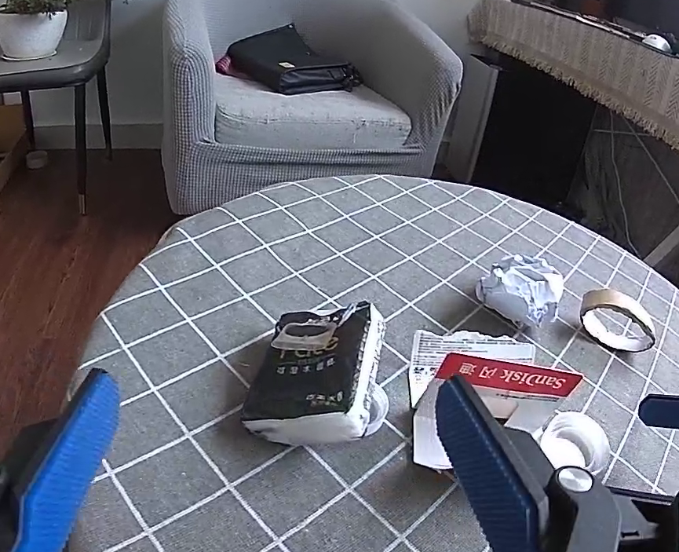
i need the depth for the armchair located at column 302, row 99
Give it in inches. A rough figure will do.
44 inches
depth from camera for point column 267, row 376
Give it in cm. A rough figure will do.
22 centimeters
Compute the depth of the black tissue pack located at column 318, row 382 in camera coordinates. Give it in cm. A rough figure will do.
21 centimeters
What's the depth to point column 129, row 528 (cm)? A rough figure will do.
16 centimeters
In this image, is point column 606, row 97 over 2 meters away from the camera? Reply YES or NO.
NO
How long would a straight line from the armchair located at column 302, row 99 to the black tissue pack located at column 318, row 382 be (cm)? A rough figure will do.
103 centimeters
